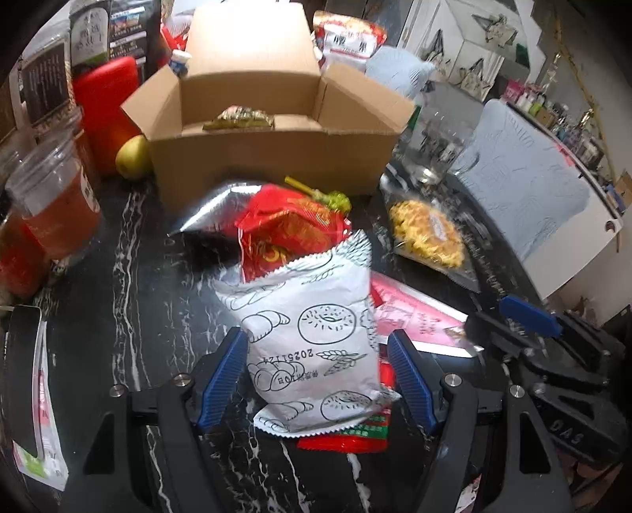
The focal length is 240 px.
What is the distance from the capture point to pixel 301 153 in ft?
0.619

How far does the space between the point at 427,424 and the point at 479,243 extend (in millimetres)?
305

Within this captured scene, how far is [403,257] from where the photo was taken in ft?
0.760

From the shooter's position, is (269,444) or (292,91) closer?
(269,444)

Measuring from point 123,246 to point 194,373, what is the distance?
0.175m

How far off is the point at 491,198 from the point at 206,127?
0.721 m

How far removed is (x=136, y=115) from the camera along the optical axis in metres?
0.120

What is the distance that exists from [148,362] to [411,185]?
1.206 ft

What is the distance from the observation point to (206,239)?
0.650 feet

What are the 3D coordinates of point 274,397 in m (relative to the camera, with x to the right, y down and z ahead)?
(-0.021, 0.067, 0.111)

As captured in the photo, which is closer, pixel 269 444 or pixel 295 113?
pixel 269 444

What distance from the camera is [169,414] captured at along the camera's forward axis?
0.179 feet

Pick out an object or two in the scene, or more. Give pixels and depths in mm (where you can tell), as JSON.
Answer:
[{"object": "red foil bag", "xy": [292, 233], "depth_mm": 151}, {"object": "red container", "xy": [105, 111]}, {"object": "white snack bag", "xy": [312, 347], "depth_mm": 111}, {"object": "flat red packet", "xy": [348, 440], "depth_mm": 126}]

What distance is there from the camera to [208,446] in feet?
0.363

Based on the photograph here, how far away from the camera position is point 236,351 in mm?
99

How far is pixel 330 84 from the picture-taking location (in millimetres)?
306

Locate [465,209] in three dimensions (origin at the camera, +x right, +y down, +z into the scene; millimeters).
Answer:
(238, -90, 322)

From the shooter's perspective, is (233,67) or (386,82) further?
(386,82)
